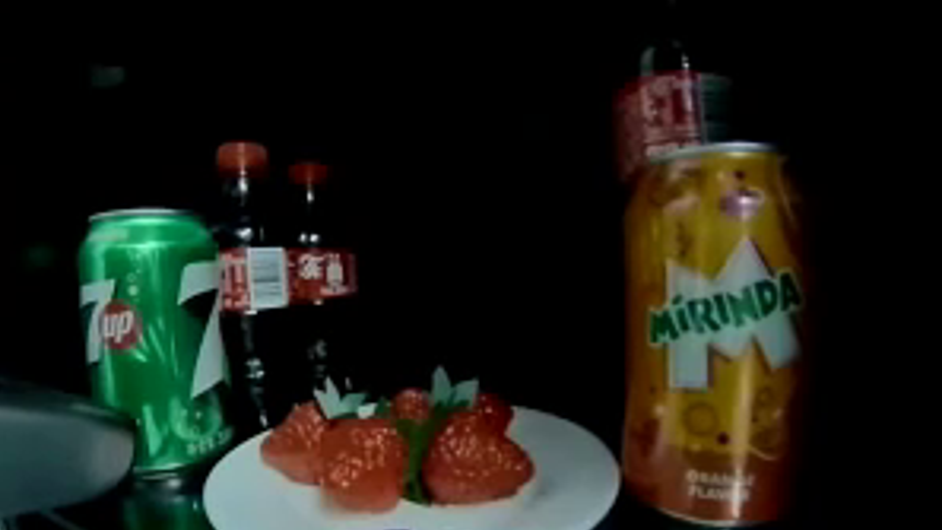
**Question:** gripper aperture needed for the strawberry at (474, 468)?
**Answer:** 1in.

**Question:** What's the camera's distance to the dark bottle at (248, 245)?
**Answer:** 9in.

